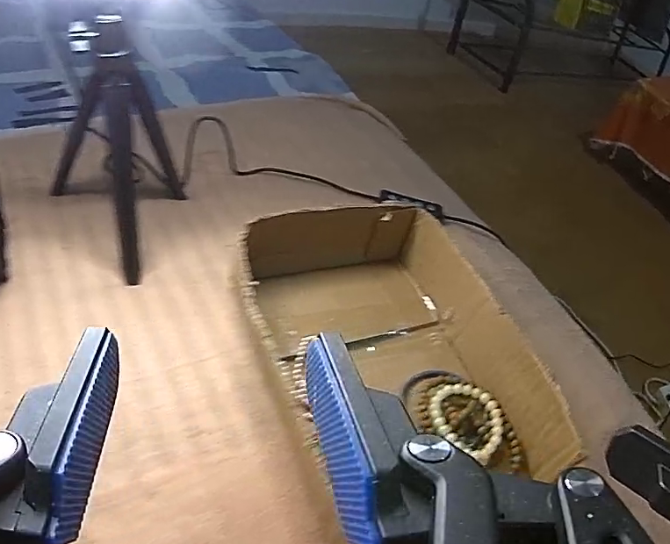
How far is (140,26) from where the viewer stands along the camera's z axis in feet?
2.598

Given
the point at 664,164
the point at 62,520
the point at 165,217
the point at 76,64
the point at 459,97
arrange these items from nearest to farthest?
the point at 62,520 → the point at 165,217 → the point at 76,64 → the point at 664,164 → the point at 459,97

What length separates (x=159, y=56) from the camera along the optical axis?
28.21 inches

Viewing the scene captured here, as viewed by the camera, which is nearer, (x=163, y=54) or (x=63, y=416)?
(x=63, y=416)

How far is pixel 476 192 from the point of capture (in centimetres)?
128.8

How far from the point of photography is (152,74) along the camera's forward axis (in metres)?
0.672

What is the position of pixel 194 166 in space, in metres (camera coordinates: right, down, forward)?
(-0.141, -0.107, 0.530)

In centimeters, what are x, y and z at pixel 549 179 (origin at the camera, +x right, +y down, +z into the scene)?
(61.1, -23.7, 142.7)

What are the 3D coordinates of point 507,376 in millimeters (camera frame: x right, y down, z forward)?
(131, 79, 386)

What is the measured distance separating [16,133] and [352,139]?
391 millimetres

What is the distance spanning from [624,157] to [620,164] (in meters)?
0.029

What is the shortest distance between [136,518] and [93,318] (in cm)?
15.8

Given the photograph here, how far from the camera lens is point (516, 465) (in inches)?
14.02

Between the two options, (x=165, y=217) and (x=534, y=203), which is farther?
(x=534, y=203)

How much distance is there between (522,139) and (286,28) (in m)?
0.901

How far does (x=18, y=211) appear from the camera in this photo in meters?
0.418

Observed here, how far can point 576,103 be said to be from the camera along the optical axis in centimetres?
194.7

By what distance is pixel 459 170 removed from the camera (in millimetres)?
1343

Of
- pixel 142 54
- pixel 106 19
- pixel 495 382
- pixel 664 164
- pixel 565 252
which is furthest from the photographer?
pixel 664 164

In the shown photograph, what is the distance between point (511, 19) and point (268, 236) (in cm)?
169.6

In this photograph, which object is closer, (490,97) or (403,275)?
(403,275)

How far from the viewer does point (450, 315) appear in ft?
1.432

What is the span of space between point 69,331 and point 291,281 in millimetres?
178
